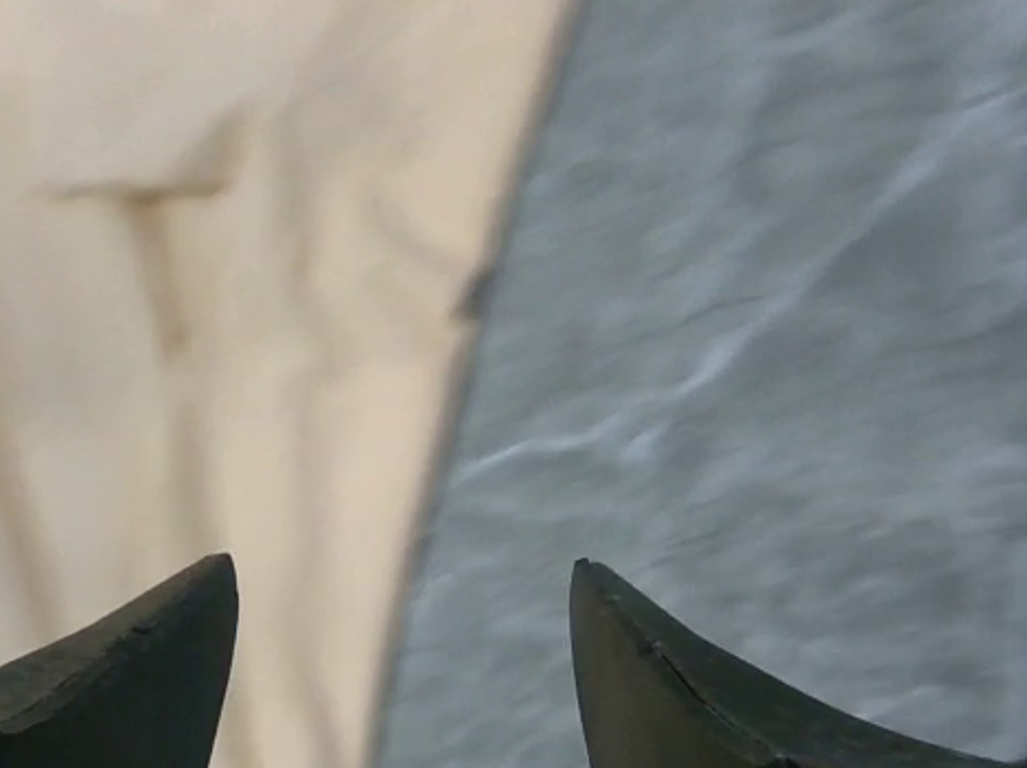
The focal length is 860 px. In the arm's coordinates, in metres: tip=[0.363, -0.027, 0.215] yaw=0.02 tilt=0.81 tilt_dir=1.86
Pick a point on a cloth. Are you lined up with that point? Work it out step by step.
Cloth: pixel (231, 165)
Spot straight below the gripper: (563, 465)
Offset right in the picture ≈ -0.133 m
Offset up in the picture ≈ 0.121 m
Picture right, in the arm's axes = (cos(yaw), sin(yaw)) = (cos(0.02), sin(0.02)) = (1.000, 0.020)
Picture up, in the arm's axes = (-sin(yaw), cos(yaw)) = (-0.020, 1.000)
Move = offset right · picture right + offset up · picture up = -0.133 · (1.000, 0.020) + 0.121 · (-0.020, 1.000) = (-0.135, 0.118) m
Target = tip + move = (0.363, -0.027) + (-0.135, 0.118) = (0.228, 0.091) m
Length of the move = √((-0.135)² + 0.118²) = 0.179 m
Lined up (within 0.02 m)? 0.179 ≥ 0.02, so no
